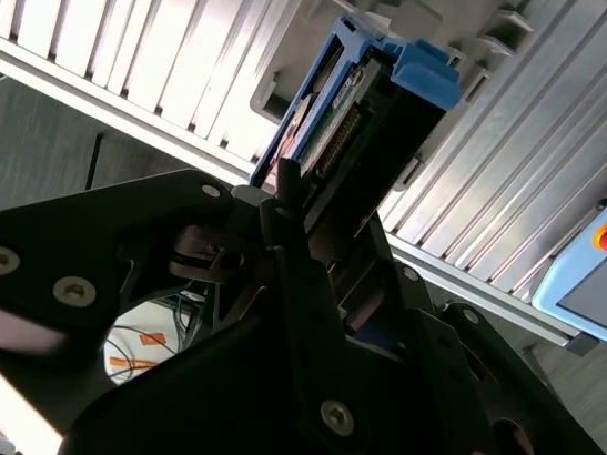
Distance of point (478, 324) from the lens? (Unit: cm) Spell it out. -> Twelve centimetres
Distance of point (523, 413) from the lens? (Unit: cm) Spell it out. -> Ten centimetres
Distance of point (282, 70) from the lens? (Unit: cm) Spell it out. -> Forty-six centimetres
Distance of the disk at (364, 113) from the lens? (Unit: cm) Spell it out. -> Thirteen centimetres
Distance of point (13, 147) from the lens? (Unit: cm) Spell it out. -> One hundred thirty-six centimetres
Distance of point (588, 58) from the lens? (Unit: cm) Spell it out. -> Forty-seven centimetres
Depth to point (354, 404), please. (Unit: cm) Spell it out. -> Seven centimetres
